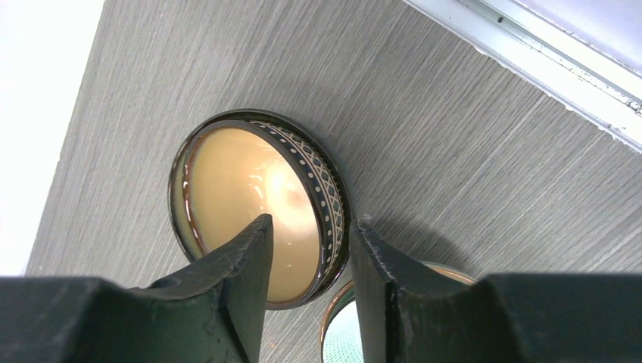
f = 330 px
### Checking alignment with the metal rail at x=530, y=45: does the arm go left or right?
right

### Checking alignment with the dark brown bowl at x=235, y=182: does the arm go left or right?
left

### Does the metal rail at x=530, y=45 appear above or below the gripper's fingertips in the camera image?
above

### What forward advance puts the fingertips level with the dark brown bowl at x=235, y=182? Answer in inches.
2.1 inches

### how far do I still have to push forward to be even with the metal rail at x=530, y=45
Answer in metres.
0.100 metres

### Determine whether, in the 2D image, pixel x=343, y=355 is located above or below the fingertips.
below

